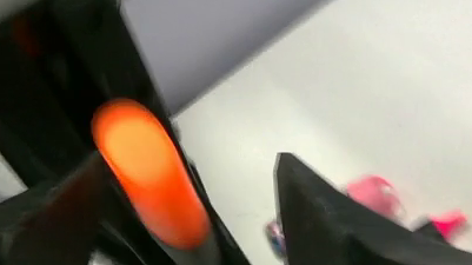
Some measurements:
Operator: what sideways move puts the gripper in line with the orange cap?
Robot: 1 centimetre to the left
